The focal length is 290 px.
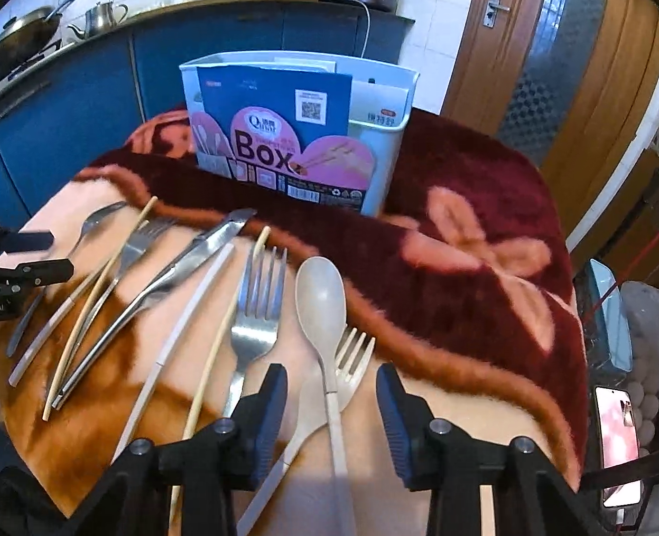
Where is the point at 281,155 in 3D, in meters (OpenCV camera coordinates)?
(-0.034, -0.082, 0.199)

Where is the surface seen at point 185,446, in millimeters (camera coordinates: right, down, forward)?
(-42, 50, 64)

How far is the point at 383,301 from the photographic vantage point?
0.17 metres

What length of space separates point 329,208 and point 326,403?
5.82 inches

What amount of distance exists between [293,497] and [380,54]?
1490 millimetres

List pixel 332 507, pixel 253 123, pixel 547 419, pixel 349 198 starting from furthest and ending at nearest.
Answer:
pixel 349 198
pixel 253 123
pixel 547 419
pixel 332 507

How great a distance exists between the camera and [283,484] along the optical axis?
4.10 inches

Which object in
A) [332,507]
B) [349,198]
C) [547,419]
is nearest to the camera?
[332,507]

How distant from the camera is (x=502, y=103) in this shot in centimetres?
99.1

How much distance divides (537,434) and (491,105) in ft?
4.58

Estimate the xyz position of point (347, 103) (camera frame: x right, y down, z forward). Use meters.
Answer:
(0.010, -0.098, 0.154)

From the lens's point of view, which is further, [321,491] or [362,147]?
[362,147]

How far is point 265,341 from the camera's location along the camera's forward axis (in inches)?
5.90

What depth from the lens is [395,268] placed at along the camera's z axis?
191mm

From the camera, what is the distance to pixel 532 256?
23.0 centimetres

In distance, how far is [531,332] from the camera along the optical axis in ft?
0.55

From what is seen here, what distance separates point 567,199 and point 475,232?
1.27 meters

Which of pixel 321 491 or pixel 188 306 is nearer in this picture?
pixel 321 491

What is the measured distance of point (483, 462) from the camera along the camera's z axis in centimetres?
5.8

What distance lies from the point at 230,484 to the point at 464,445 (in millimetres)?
64

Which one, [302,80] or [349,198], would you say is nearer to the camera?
[302,80]

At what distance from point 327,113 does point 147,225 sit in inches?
6.13

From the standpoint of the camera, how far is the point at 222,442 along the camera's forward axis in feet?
0.21
